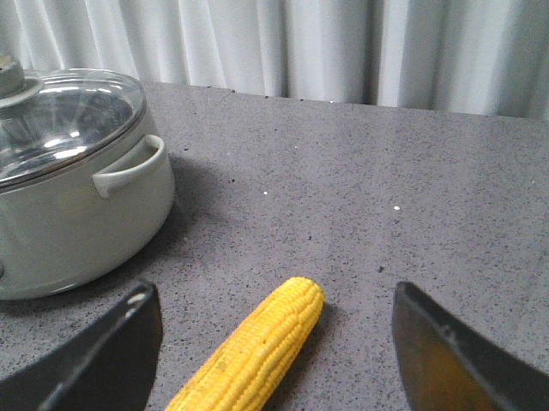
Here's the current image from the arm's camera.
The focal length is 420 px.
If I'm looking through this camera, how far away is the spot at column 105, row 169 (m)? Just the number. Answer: 0.354
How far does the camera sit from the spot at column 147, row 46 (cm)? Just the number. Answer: 77.9
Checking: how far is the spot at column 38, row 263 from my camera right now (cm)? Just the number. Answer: 35.7
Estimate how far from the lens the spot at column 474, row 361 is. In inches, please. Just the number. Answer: 3.0
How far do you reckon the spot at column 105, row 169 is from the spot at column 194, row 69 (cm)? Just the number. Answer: 45.3
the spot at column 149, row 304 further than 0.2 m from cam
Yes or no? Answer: no
